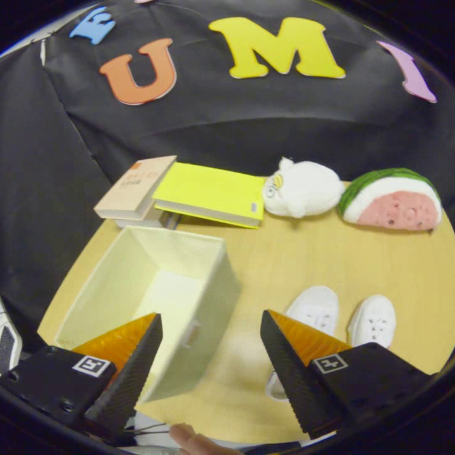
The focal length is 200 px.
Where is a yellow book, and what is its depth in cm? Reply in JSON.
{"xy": [209, 193], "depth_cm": 45.8}
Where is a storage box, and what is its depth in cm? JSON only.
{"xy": [162, 272], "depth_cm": 42.3}
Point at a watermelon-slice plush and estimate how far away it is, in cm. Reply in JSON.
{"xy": [380, 203], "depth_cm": 32.4}
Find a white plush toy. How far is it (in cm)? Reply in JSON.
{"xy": [302, 190], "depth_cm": 38.7}
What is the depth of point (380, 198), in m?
0.320
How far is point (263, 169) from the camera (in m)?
0.657
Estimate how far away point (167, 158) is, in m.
0.562
